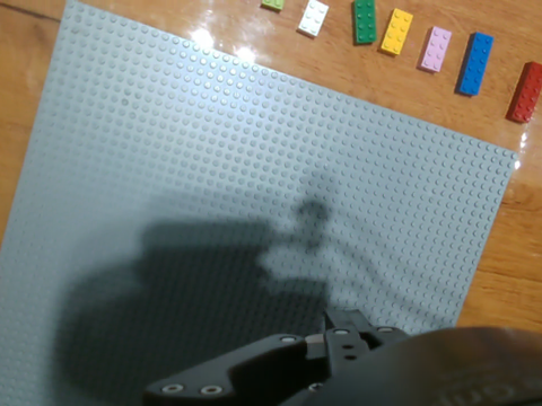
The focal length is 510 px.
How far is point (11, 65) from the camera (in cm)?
38.2
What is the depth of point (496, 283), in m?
0.454
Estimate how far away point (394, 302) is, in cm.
44.2
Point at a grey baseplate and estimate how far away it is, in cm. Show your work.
Location: (239, 202)
Edge pixels: (13, 201), (455, 319)
Apparent size = sqrt((455 - 13)^2 + (319 - 201)^2) = 457 px
Real size ≈ 38.0 cm
Distance = focal length * real size / apparent size = 510 * 38.0 / 457 = 42.4 cm
